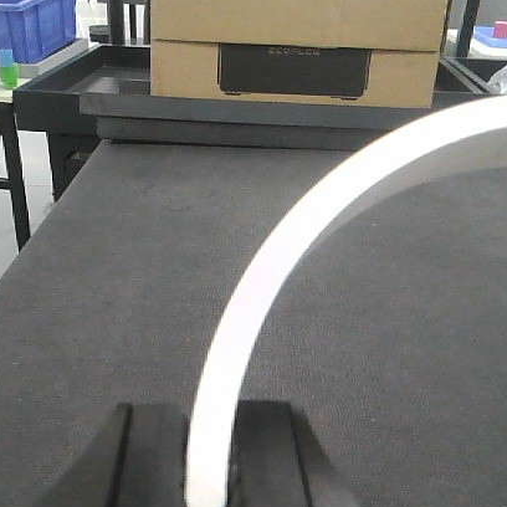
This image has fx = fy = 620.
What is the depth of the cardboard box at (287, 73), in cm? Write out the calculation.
True size ≈ 45.4 cm
Opposite edges: (152, 68), (434, 80)
Size in pixels = √((434 - 152)² + (80 - 68)²) = 282 px
Depth = focal length · true size / size in pixels = 620 · 45.4 / 282 = 99.8 cm
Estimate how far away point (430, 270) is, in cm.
68.6
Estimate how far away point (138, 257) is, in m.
0.707
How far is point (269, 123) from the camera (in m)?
1.021
